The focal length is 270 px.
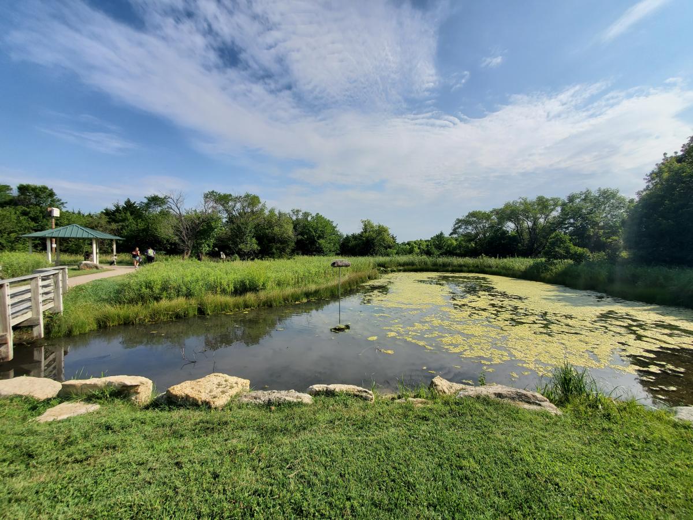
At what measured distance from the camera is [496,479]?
195cm

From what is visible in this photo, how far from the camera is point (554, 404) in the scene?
349 cm

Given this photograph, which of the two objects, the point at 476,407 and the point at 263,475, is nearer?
the point at 263,475

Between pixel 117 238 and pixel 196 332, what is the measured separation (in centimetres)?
1415

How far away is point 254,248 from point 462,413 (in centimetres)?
2291

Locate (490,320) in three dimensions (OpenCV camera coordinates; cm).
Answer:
(429, 182, 815)

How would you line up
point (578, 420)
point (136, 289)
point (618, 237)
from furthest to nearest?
point (618, 237)
point (136, 289)
point (578, 420)

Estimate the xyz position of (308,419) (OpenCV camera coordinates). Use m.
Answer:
(-0.40, 1.67, 2.85)

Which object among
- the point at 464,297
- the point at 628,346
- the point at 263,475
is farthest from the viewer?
the point at 464,297

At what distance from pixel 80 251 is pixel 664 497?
3062 cm

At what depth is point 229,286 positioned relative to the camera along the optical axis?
32.6 ft

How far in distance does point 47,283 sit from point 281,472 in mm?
8468

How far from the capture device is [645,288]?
36.0 ft

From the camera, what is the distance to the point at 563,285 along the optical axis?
1503 centimetres

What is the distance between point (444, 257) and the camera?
2512 cm

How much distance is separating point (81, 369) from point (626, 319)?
13.4 metres

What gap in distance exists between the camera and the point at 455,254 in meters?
32.7

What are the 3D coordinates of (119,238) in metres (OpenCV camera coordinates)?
(-13.92, -1.33, 16.75)

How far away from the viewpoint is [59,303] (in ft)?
22.6

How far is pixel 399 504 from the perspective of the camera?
5.78ft

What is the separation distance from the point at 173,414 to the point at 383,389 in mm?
2871

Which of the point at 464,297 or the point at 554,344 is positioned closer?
the point at 554,344

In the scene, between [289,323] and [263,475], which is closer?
[263,475]
